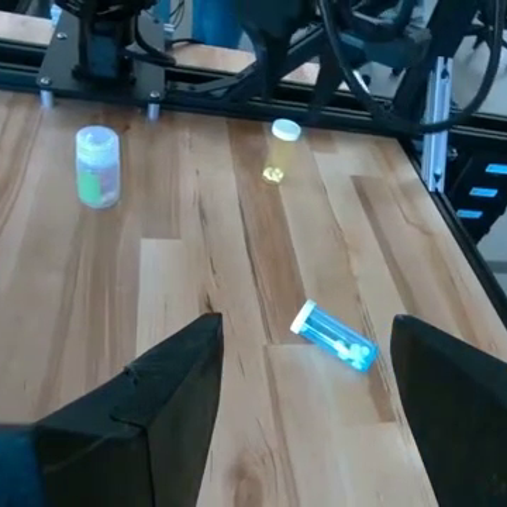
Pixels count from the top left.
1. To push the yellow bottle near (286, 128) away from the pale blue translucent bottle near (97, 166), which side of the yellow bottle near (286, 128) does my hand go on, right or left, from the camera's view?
left
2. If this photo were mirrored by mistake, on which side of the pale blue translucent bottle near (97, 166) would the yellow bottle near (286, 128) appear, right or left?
left
